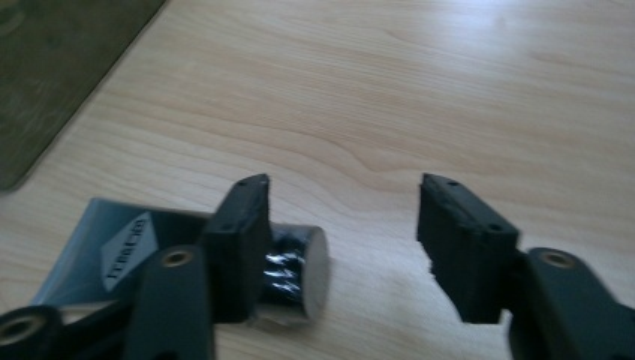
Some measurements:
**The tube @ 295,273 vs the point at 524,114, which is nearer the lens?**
tube @ 295,273

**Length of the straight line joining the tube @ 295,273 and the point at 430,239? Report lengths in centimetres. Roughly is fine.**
5

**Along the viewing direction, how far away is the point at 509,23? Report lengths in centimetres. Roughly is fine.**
22

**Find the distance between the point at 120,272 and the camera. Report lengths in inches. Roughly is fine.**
5

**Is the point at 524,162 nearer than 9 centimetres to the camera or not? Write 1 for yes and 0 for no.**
0

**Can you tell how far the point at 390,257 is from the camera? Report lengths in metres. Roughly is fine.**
0.15

